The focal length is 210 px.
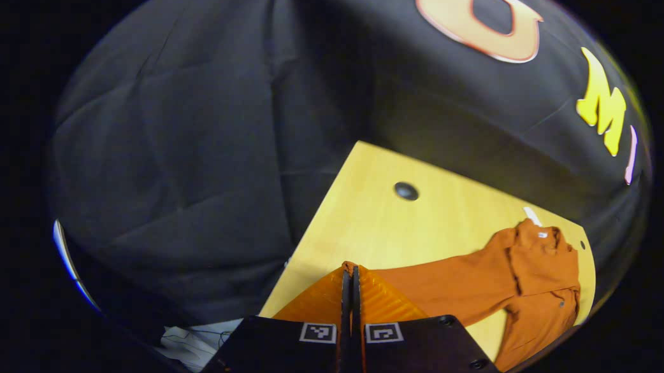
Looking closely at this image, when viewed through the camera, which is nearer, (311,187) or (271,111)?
(271,111)

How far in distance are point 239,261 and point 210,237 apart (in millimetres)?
157

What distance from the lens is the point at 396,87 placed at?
1.153 feet

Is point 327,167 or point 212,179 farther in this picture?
point 327,167

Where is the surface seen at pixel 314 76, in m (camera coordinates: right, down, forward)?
(-0.044, -0.268, 0.380)

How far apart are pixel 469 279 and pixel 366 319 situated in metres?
0.244

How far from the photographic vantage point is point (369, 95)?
15.29 inches

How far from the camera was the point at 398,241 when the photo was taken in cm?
27.5

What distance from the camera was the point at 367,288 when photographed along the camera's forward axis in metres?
0.107

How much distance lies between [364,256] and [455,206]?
239 mm

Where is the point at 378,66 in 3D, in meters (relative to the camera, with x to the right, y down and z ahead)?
(0.085, -0.269, 0.329)

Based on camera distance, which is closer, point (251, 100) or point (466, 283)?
point (466, 283)

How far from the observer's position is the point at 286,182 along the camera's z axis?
0.556m

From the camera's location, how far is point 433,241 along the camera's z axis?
28.1 cm

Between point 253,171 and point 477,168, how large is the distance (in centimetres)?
55.3

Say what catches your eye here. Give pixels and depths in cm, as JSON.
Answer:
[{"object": "sleeve", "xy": [445, 280], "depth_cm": 22.1}]

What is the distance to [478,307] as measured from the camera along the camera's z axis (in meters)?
0.175

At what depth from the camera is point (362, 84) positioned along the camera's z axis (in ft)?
1.224
